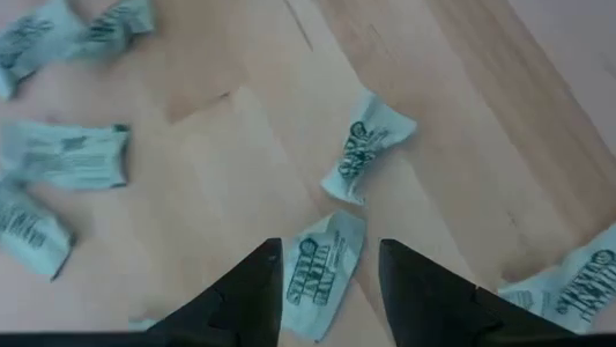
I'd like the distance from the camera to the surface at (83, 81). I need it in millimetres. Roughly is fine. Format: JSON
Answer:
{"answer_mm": 185}
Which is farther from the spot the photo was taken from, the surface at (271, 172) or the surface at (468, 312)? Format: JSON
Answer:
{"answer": "surface at (271, 172)"}
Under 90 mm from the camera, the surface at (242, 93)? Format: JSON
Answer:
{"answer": false}
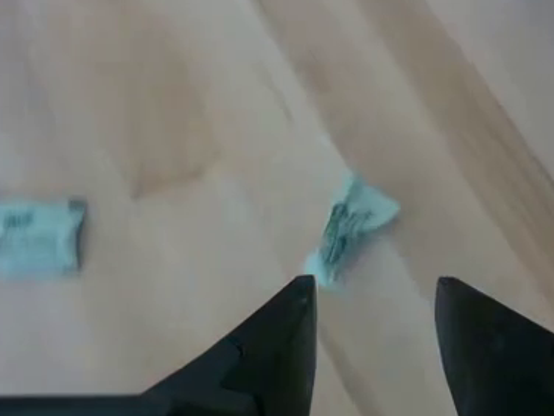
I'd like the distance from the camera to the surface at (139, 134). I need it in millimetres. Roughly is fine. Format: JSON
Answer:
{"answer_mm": 222}
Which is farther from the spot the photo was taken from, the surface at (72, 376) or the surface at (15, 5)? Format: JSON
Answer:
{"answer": "surface at (15, 5)"}
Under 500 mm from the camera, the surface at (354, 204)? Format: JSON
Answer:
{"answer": true}
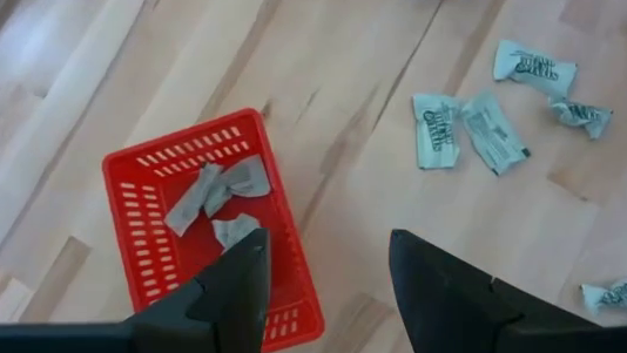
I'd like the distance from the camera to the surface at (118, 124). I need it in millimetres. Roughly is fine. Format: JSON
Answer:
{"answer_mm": 313}
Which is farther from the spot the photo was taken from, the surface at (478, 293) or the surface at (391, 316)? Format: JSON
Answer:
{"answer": "surface at (391, 316)"}
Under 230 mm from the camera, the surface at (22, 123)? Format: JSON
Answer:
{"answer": false}
